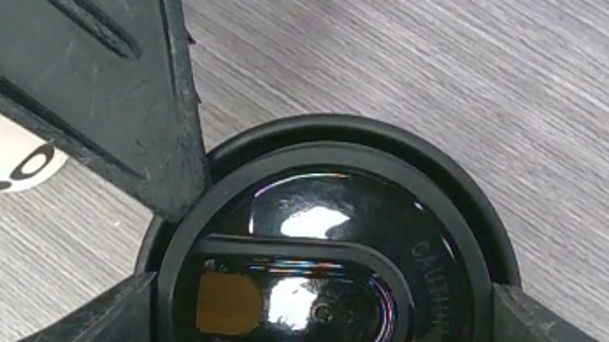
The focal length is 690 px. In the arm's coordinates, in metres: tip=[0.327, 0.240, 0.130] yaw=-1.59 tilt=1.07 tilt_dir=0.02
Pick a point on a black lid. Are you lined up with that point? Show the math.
Black lid: pixel (325, 279)
Spot straight below the gripper: (321, 304)
Offset right in the picture ~ 0.002 m
Offset up in the picture ~ 0.004 m
Picture right, in the arm's axes = (cos(yaw), sin(yaw)) = (cos(-1.59), sin(-1.59)) = (-0.019, -1.000)
Picture up, in the arm's axes = (-sin(yaw), cos(yaw)) = (1.000, -0.019)
Move = offset right * picture right + offset up * picture up = 0.002 * (-0.019, -1.000) + 0.004 * (1.000, -0.019) = (0.004, -0.002) m
Goal = tip + move = (0.327, 0.240) + (0.004, -0.002) = (0.331, 0.238) m
Distance to move = sqrt(0.004**2 + (-0.002)**2) = 0.004 m
Lined up (within 0.02 m)? 0.004 < 0.02, so yes
